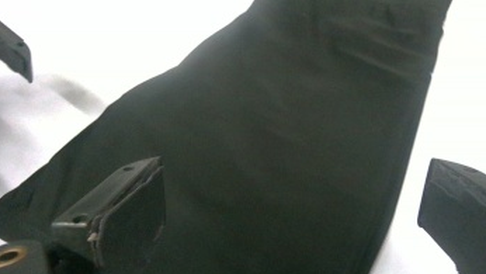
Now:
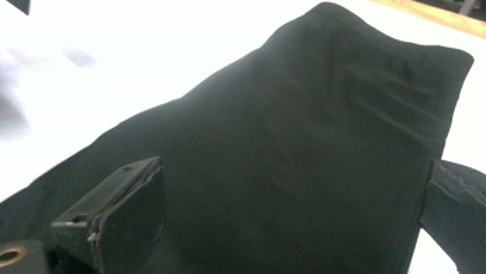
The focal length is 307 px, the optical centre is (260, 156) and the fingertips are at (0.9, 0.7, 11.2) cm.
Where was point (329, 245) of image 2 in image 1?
[326, 179]
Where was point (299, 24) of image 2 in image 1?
out of view
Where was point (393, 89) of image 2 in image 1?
[377, 33]
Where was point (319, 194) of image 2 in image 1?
[313, 137]
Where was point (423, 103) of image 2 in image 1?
[407, 43]
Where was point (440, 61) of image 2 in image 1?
[421, 0]
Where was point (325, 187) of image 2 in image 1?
[318, 130]
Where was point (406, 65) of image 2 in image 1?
[388, 9]
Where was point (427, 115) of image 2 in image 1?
[412, 54]
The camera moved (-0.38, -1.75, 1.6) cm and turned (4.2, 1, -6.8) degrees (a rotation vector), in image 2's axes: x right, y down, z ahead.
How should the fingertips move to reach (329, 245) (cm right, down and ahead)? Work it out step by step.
Same point in image 1: (326, 179)
Lens distortion: small
Without the rotation = (326, 179) rotated by (-4.2, -1, 6.8) degrees = (316, 209)
Shift in y = 209 - 245 = -36 px
Pixels from centre = 209 - 156 = 53 px
Depth = (focal length * move down - pixels from centre * move ahead) / shift = (307 * (-1.75) - 53 * 1.6) / (-36) = (-537.25 - 84.8) / (-36) = -622.05 / (-36) = 17.3 cm
Right of the camera = (x - centre x) * depth / focal length = (329 - 260) * 17.3 / 307 = 3.9 cm
Down from the camera = (y - centre y) * depth / focal length = (245 - 156) * 17.3 / 307 = 5.0 cm
Offset = (right, down, depth) - fingertips = (3.9, 5.0, 17.3) - (0.9, 0.7, 11.2) = (3.0, 4.3, 6.1) cm
Between the fingers? no
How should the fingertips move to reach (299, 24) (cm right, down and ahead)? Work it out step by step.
Same point in image 1: out of view, so can't triangulate
Depth by eye ≈ 31.0 cm
Right of the camera ≈ 4.0 cm
Down from the camera ≈ -13.5 cm
Offset = (right, down, depth) - fingertips = (4.0, -13.5, 31.0) - (0.9, 0.7, 11.2) = (3.1, -14.2, 19.8) cm
Between the fingers? no
